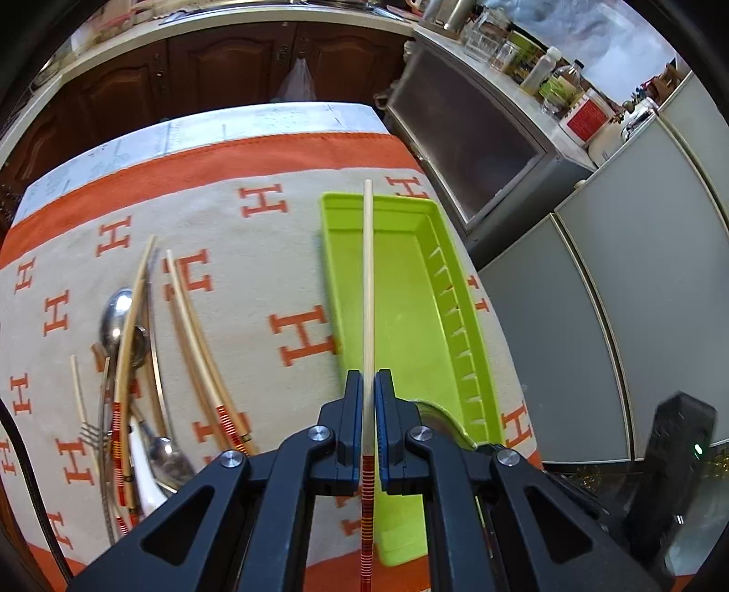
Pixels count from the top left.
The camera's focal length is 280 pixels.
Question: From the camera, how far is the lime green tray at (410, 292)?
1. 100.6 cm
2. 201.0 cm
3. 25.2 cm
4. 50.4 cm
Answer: 3.

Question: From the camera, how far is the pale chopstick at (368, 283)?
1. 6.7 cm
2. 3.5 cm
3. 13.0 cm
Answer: 3.

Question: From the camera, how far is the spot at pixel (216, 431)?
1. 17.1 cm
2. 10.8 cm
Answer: 1.

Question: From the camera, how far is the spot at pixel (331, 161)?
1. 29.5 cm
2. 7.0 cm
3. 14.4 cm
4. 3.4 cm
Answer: 1.

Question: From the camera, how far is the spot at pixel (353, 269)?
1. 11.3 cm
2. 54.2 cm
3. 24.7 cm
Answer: 3.

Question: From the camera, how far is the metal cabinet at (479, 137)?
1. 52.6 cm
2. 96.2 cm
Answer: 1.

